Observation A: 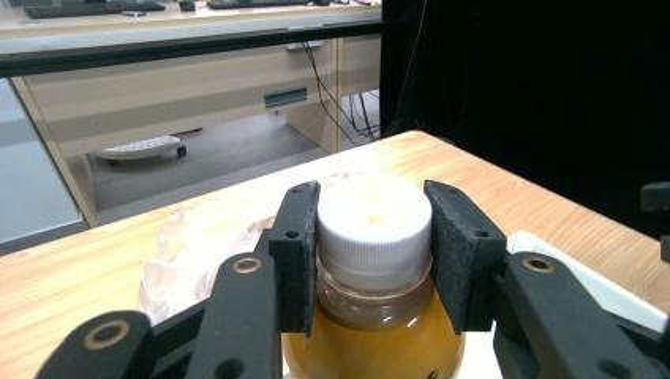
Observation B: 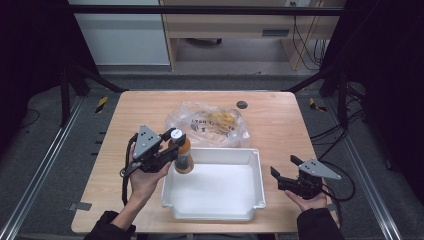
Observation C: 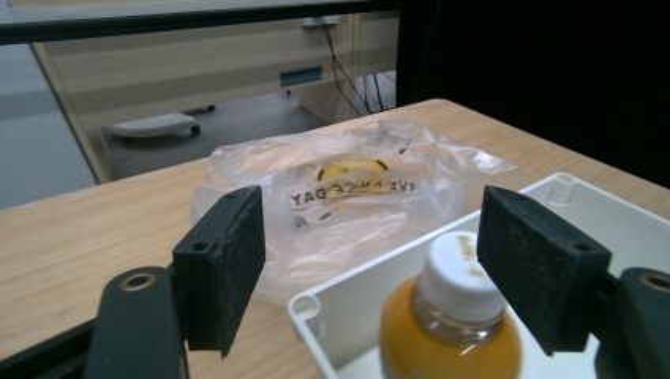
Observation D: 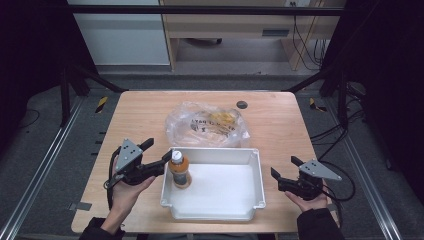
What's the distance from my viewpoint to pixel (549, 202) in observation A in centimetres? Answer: 51.3 centimetres
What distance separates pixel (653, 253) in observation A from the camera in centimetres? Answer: 42.3 centimetres
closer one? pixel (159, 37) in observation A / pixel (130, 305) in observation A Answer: Pixel (130, 305) in observation A
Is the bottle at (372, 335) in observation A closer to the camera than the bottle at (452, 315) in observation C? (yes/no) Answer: Yes
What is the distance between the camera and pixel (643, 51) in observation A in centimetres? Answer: 99.4 centimetres
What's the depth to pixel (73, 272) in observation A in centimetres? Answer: 39.2 centimetres
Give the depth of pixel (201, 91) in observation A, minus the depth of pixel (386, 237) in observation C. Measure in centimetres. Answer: 113.1 centimetres
